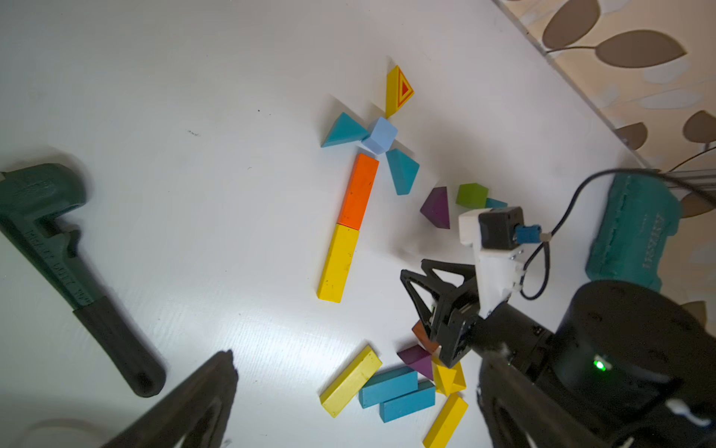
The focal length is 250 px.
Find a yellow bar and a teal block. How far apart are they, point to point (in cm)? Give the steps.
Yellow bar: pixel (364, 366), depth ≈ 33.5 cm
Teal block: pixel (389, 385), depth ≈ 35.0 cm
Difference in the image plane ≈ 4.8 cm
Depth difference = 35.0 - 33.5 = 1.5 cm
Total distance = sqrt(difference in the image plane^2 + depth difference^2) = sqrt(4.8^2 + 1.5^2) = 5.0 cm
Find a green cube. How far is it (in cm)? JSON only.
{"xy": [471, 193], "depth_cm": 37.1}
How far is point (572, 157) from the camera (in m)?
0.493
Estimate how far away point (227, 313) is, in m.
0.283
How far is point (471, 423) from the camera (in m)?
0.433
